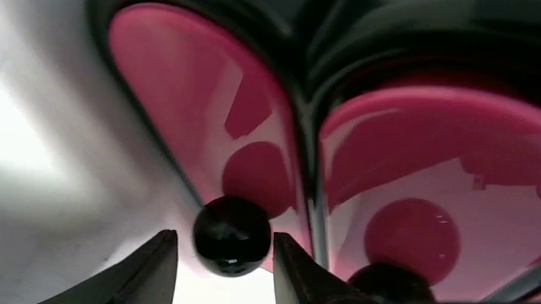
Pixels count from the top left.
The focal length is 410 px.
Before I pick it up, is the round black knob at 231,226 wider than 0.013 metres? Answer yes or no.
Yes.
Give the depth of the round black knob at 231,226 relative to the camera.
Approx. 0.129 metres.
